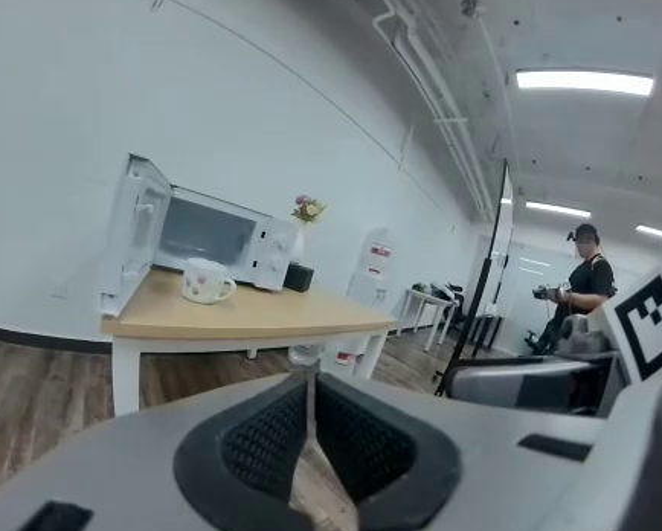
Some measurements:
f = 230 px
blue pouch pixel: no blue pouch visible
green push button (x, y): not in frame
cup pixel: column 205, row 279
